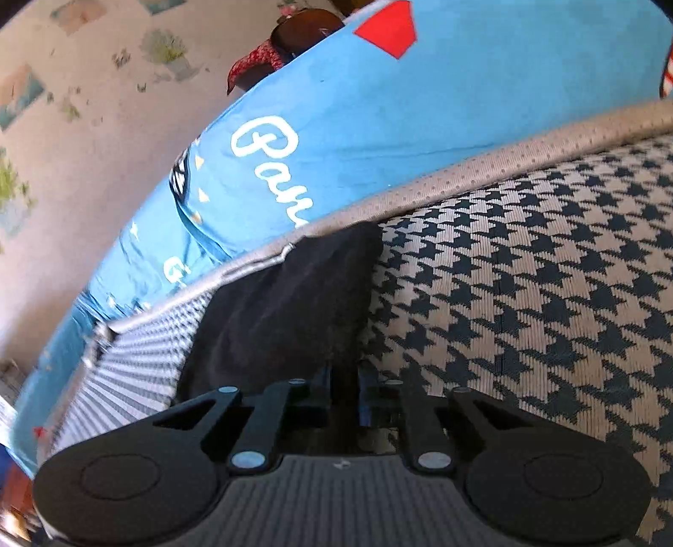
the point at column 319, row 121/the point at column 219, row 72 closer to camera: The point at column 319, row 121.
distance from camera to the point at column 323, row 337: 168 mm.
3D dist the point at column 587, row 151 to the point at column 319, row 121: 237 mm.
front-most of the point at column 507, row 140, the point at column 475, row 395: The point at column 475, row 395.
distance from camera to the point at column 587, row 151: 166 mm.
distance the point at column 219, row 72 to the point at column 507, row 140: 1995 mm.
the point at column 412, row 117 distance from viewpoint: 244 mm.
